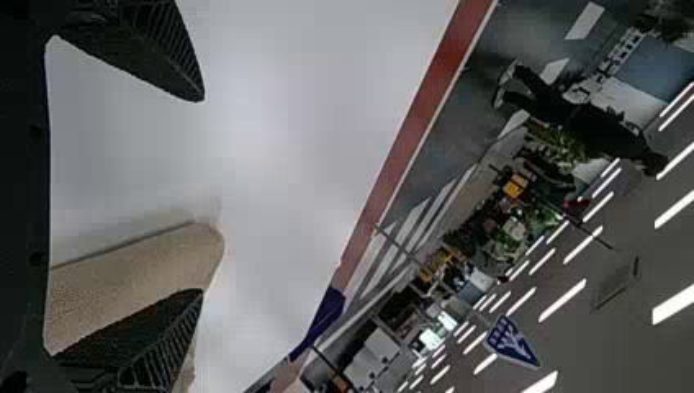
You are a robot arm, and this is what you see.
Query: Estimate depth: the point at (59, 230). Answer in m.
Result: Estimated at 0.24 meters.
Query: What depth would a depth sensor at the camera report for the point at (359, 144)? Answer in m.
Result: 0.50 meters or so.
Query: Determine the distance from the point at (359, 144) to the point at (208, 64). Answer in m.
Result: Close to 0.28 meters.
